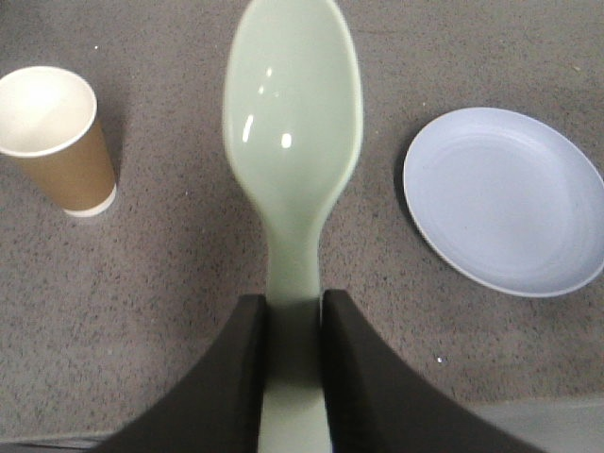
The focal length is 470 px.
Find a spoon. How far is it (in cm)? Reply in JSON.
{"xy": [293, 109], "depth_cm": 13.8}
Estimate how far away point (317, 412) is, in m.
0.110
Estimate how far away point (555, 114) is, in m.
0.594
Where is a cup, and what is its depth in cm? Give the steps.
Location: (51, 134)
Edge pixels: (34, 67), (69, 214)
Span in the image = sqrt((69 - 34)^2 + (214 - 67)^2) = 151 px
True span ≈ 14.1 cm
Distance = focal length * true span / span in the image = 470 * 14.1 / 151 = 43.9 cm
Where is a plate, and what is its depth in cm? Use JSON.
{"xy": [504, 197], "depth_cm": 51.3}
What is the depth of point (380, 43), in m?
0.628
